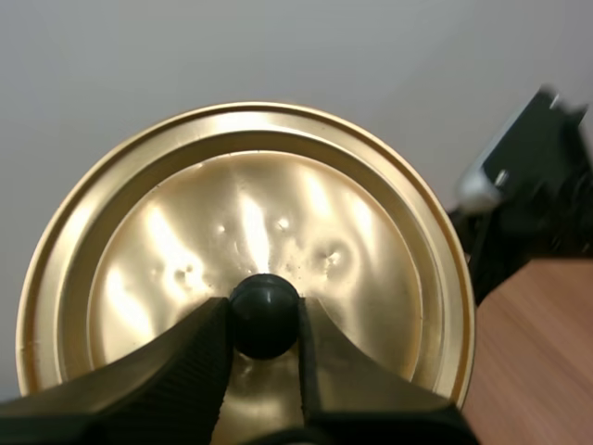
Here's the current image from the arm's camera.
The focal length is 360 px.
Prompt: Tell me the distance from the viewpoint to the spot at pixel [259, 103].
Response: 0.150 m

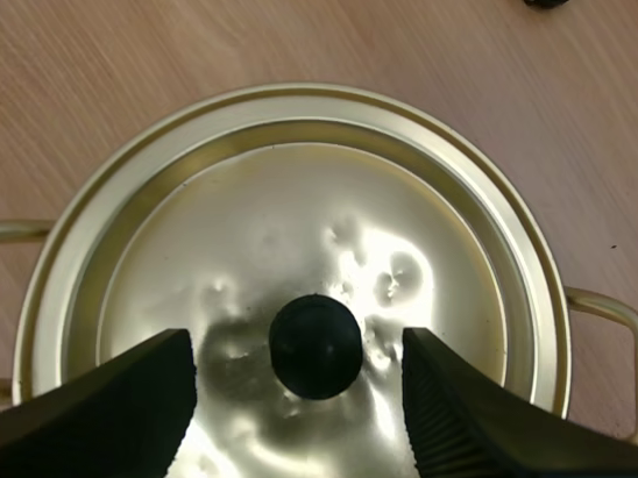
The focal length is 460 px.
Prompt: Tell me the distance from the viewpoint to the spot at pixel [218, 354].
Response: 0.143 m

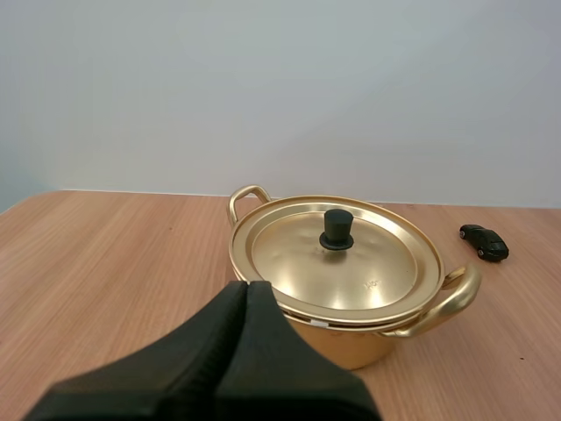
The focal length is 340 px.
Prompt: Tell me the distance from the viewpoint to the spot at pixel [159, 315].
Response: 0.302 m

